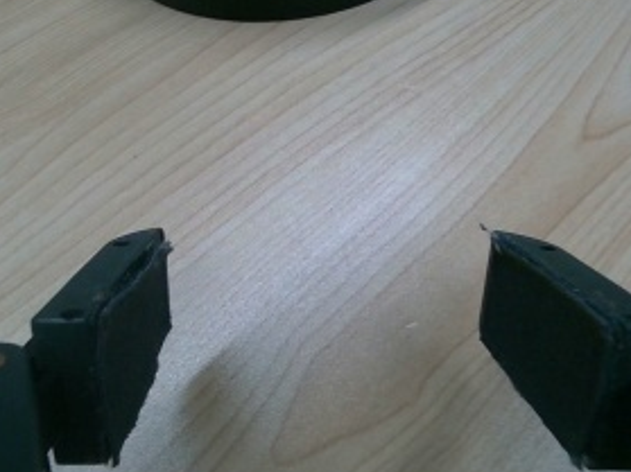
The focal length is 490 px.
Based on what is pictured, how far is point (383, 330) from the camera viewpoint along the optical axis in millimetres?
119

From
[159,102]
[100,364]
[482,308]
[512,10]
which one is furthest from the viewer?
[512,10]

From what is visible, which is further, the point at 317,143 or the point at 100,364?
the point at 317,143

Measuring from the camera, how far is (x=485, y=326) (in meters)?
0.116

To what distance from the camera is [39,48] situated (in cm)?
18.2

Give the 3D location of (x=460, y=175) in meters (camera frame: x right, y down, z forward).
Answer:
(0.042, -0.018, 0.146)

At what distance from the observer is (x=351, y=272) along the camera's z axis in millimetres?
128

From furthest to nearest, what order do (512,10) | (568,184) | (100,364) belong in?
1. (512,10)
2. (568,184)
3. (100,364)

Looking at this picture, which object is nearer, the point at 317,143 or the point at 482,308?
the point at 482,308

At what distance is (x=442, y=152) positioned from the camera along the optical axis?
151 millimetres

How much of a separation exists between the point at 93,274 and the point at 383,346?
0.224 ft

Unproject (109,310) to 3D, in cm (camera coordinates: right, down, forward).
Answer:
(-3.0, 1.1, 6.9)

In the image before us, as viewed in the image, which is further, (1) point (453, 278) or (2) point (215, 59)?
(2) point (215, 59)

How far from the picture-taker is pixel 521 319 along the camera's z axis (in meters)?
0.087

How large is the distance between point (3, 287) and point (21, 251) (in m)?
0.011

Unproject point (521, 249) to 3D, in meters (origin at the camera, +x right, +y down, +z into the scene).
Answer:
(0.036, 0.002, 0.089)

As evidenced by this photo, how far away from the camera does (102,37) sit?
18.5 cm

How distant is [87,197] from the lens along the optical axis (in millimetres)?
142

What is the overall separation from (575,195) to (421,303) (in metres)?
0.057

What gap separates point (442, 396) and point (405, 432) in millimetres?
12

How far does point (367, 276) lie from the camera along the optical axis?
0.418ft
